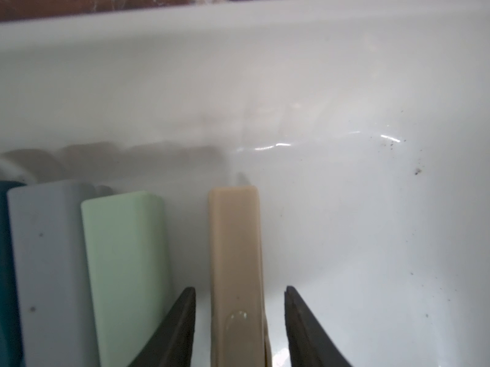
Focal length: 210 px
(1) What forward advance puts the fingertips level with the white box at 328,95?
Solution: 6.0 centimeters.
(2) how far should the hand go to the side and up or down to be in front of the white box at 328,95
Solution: Right by 5.0 centimeters, up by 7.7 centimeters.
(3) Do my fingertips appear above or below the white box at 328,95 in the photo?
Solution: Below.
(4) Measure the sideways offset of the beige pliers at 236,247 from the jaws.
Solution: Left by 0.1 centimeters.
